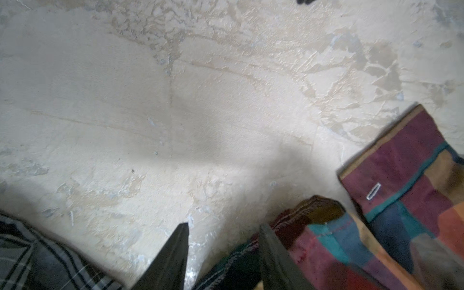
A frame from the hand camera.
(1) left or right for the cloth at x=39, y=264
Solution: left
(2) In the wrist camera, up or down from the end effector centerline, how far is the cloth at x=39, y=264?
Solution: down: 4.9 cm
